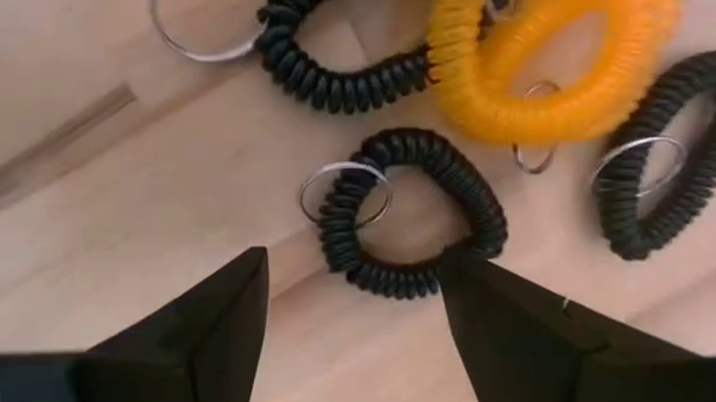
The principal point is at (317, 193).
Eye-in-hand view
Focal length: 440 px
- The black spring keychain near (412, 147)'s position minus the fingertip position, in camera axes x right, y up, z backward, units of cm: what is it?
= [1.4, 3.1, -0.2]
